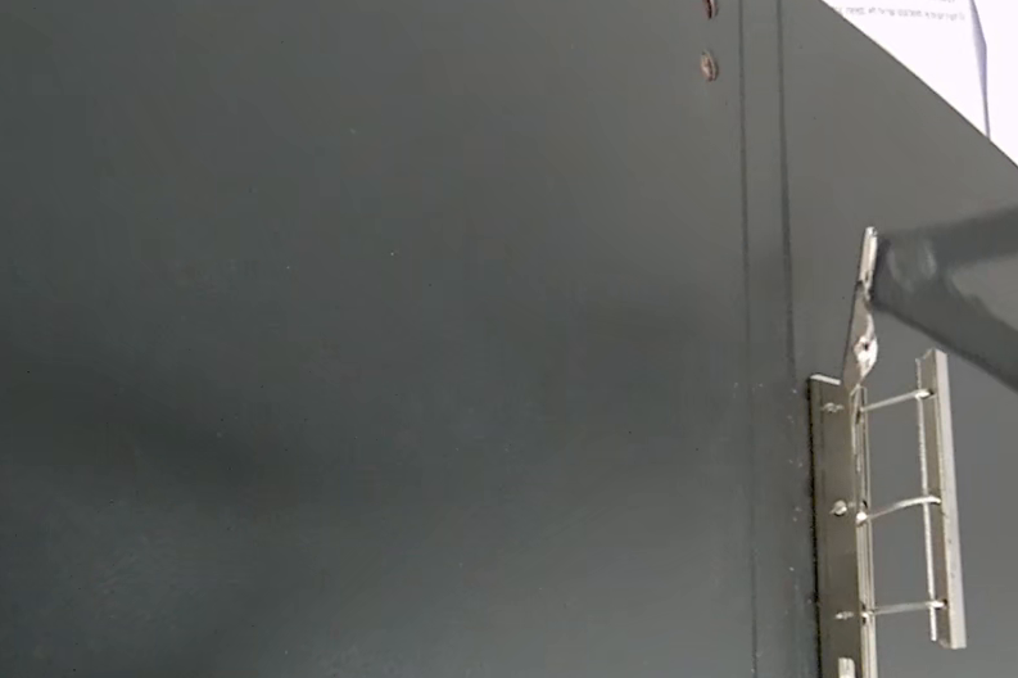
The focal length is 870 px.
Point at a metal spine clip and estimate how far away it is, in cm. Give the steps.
Pixel: (837, 399)
Edge pixels: (814, 517), (958, 511)
Apparent size = sqrt((958 - 814)^2 + (517 - 511)^2) = 144 px
True size: about 3.3 cm
Distance = focal length * true size / apparent size = 870 * 3.3 / 144 = 19.9 cm
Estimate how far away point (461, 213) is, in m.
0.149
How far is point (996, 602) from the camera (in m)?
0.295
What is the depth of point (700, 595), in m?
0.186
